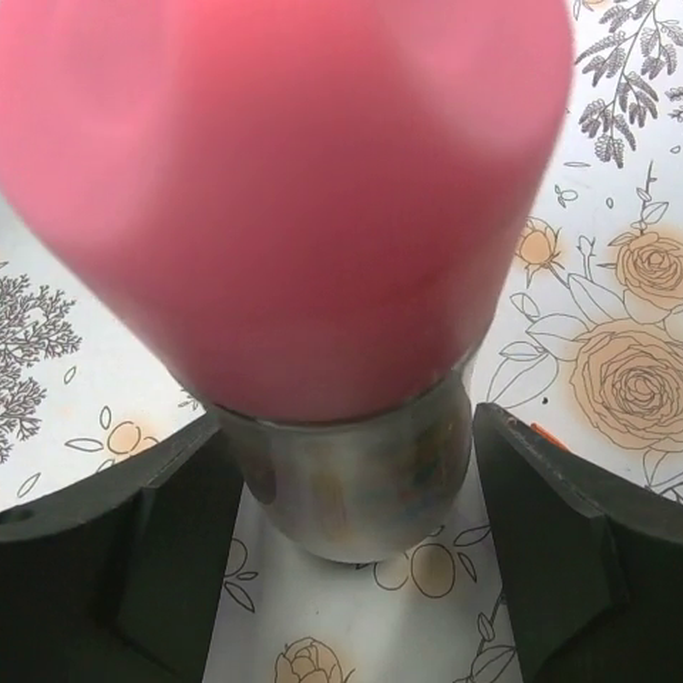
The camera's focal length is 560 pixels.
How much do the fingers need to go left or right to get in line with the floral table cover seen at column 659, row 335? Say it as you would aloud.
Right: nine centimetres.
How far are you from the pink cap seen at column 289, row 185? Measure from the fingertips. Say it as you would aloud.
Eleven centimetres.
